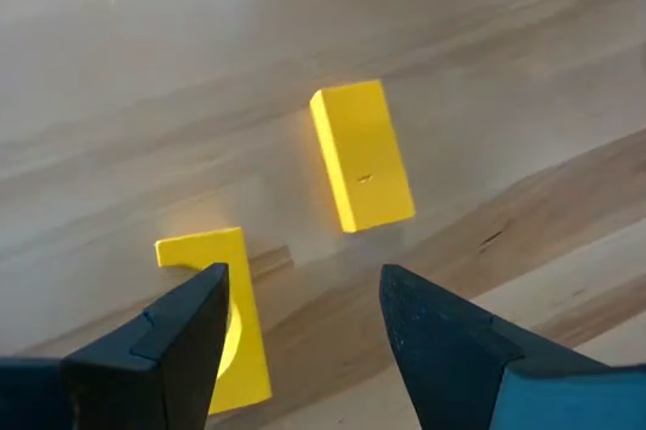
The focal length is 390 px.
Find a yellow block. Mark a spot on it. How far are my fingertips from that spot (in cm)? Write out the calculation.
Where the fingertips would meet: at (312, 284), depth ≈ 11.0 cm
Yellow block: at (354, 129), depth ≈ 16.4 cm
Ahead = object depth − fingertip depth = 16.4 − 11.0 = 5.4 cm
Right of the fingertips ≈ 2.3 cm
Down from the fingertips ≈ -5.5 cm
Distance = √(ahead² + right² + down²) = √(5.4² + 2.3² + (-5.5)²) = 8.0 cm
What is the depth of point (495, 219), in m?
0.192
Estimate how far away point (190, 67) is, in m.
0.173
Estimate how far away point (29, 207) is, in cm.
15.5
